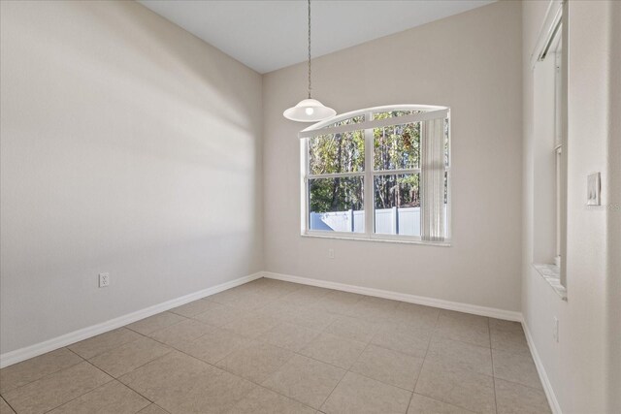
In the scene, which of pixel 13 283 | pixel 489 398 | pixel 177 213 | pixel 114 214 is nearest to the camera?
pixel 489 398

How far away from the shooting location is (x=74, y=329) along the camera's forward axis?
2.48 metres

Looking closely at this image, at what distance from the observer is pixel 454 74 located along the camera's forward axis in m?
3.11

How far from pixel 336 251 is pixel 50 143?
10.2ft

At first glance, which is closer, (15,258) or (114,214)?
(15,258)

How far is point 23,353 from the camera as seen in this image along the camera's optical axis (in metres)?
2.20

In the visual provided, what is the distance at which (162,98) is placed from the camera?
10.4 feet

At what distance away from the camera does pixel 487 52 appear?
293 cm

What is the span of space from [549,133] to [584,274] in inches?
57.7

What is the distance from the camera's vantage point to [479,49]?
2.97m

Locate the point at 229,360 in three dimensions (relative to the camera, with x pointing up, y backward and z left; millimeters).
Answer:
(-1157, -2182, 612)

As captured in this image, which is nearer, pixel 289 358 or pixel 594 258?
pixel 594 258

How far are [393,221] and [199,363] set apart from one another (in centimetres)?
258

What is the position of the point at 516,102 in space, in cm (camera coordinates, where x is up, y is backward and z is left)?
(101, -280, -200)

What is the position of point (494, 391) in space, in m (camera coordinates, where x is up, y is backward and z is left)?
(-1.16, -1.82, -1.16)

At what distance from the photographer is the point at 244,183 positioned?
13.8 feet

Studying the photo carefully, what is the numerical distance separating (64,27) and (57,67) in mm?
356

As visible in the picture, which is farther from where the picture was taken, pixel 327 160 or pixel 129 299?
pixel 327 160

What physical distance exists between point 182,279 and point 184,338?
1.00 meters

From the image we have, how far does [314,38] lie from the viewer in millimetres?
3533

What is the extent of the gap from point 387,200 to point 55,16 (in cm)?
365

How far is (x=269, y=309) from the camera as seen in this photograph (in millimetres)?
3195

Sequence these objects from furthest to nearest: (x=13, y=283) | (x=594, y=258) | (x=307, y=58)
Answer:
(x=307, y=58), (x=13, y=283), (x=594, y=258)
